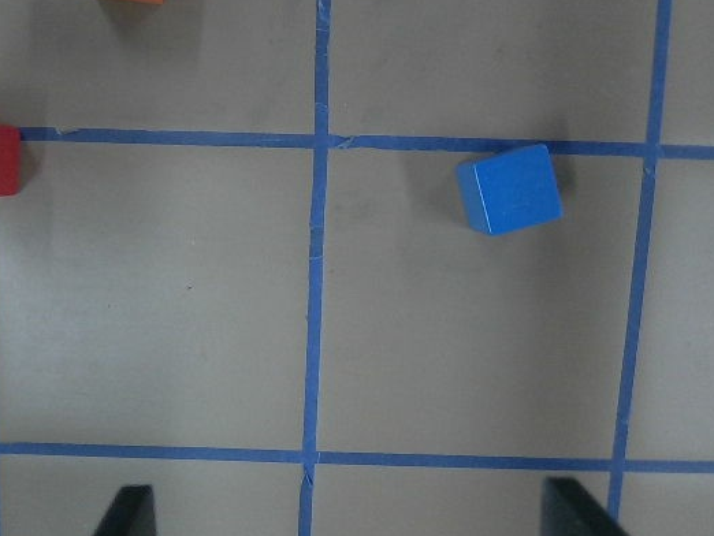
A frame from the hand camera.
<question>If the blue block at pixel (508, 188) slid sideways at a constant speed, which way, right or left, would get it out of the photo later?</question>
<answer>Left.</answer>
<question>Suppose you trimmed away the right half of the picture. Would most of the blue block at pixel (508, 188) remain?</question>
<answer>No.</answer>
